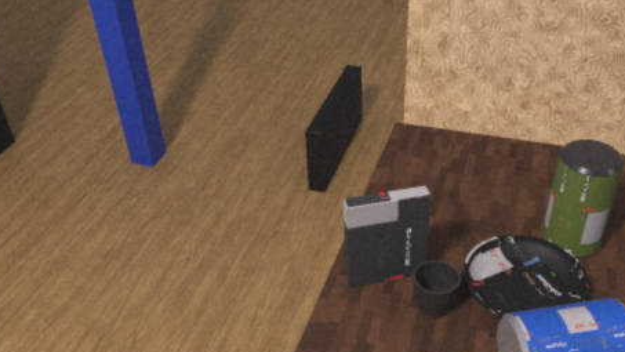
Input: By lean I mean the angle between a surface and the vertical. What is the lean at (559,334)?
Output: about 70°
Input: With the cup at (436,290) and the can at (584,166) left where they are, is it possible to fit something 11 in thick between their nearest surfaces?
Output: no
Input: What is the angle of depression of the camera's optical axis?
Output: about 36°
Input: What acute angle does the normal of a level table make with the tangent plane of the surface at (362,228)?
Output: about 0°
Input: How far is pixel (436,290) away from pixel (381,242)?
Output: about 3 in
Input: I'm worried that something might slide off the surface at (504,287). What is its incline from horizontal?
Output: about 0°
